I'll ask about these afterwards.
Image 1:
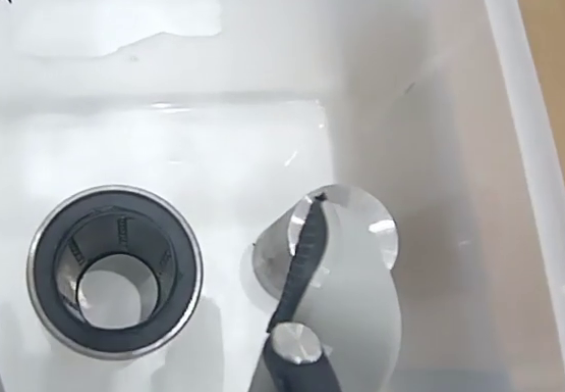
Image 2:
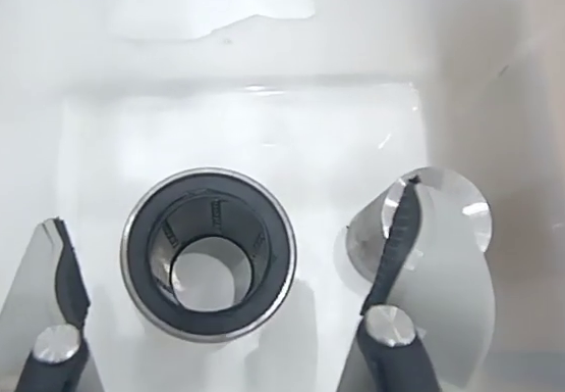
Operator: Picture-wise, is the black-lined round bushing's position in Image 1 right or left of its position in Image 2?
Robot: Left
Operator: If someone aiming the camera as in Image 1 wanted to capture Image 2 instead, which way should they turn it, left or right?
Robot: Left
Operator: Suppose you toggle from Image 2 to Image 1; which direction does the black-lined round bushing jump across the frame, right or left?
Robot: Left
